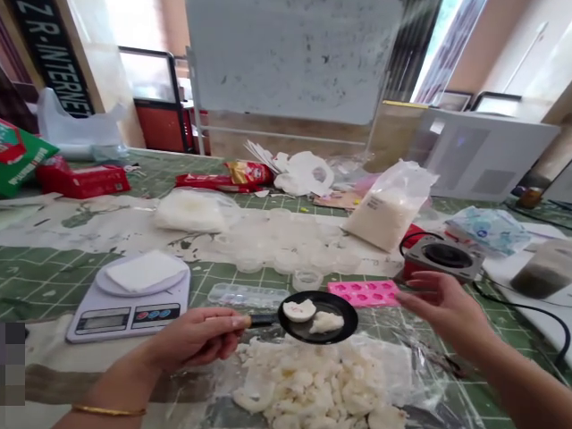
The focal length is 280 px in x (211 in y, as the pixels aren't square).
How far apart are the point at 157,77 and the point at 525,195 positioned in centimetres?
301.2

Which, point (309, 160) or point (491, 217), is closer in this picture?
point (491, 217)

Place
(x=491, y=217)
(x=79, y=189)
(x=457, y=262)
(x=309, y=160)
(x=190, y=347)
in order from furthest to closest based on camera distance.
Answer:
(x=309, y=160) > (x=79, y=189) > (x=491, y=217) > (x=457, y=262) > (x=190, y=347)

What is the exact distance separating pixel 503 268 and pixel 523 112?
9.036 ft

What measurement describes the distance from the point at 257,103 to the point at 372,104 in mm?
774

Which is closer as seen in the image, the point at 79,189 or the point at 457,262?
the point at 457,262

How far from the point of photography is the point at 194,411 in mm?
269

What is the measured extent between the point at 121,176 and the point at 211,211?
332mm

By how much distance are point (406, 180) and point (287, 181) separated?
43.5 centimetres

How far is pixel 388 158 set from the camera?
2.582 metres

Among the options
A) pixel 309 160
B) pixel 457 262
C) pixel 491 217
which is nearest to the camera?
pixel 457 262

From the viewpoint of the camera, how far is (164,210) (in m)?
0.648

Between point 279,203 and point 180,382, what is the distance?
645 mm

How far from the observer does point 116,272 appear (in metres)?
0.445

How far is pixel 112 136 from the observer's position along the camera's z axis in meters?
1.174

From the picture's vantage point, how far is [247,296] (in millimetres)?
448

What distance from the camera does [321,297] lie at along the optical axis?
361 millimetres

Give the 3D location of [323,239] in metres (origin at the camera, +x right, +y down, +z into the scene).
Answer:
(0.086, 0.078, 0.633)

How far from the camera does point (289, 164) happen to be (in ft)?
3.372

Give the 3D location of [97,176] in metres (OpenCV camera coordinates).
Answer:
(-0.481, -0.124, 0.794)

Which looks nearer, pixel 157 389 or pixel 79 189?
pixel 157 389

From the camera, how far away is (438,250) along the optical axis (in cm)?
50.5

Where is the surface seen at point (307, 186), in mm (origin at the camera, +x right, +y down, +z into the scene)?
(72, -117, 942)
